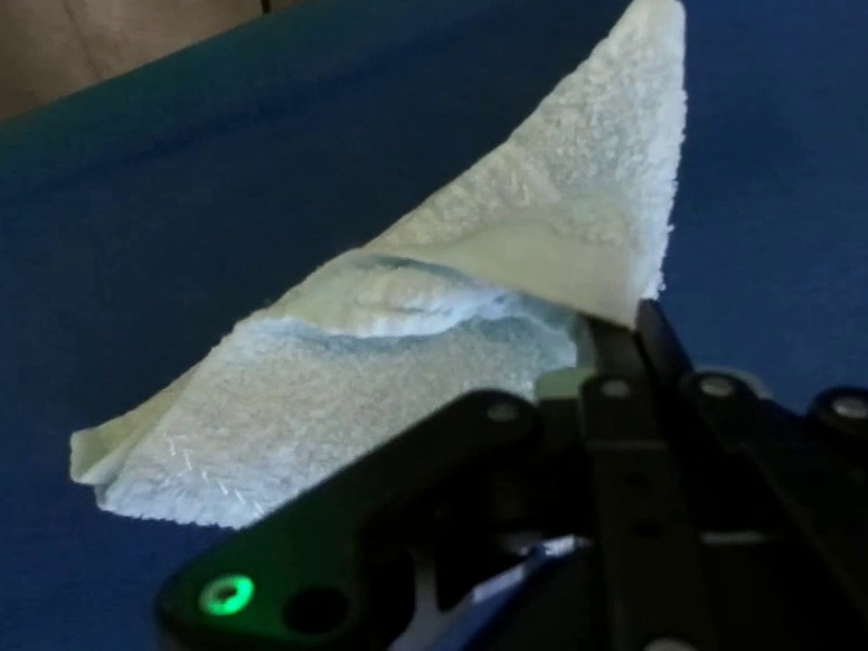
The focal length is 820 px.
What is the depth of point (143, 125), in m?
0.24
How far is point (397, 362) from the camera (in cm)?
19.8
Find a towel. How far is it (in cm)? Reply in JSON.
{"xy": [603, 149], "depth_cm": 18.1}
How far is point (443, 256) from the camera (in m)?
0.18
